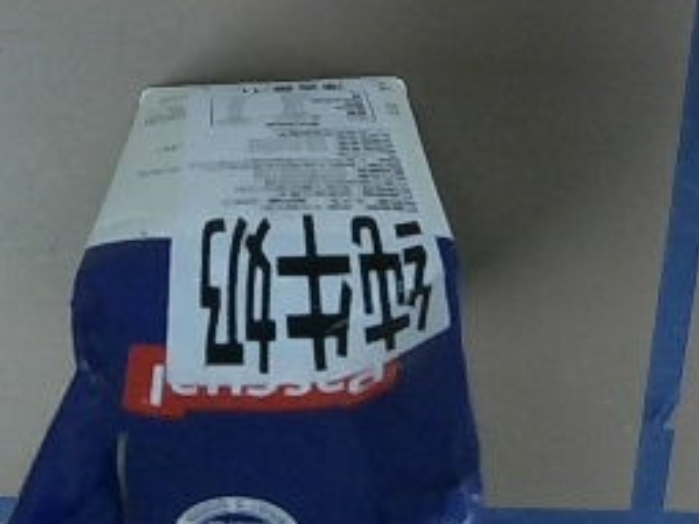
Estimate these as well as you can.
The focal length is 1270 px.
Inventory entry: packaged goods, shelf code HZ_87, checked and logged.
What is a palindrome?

A palindrome is a word or phrase that reads the same forwards and backwards, such as "level".

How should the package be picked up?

Grip it gently around its sides without squeezing hard, in case it holds liquid.

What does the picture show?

A blue and white milk package with a white label in large black Chinese characters lies upside down in view on a plain greyish-brown surface with blue tape.

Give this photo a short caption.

An upside-down view of a blue and white milk package near strips of blue tape.

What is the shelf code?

HZ_87

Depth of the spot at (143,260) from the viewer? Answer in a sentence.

It's roughly 23.4 cm from the lens.

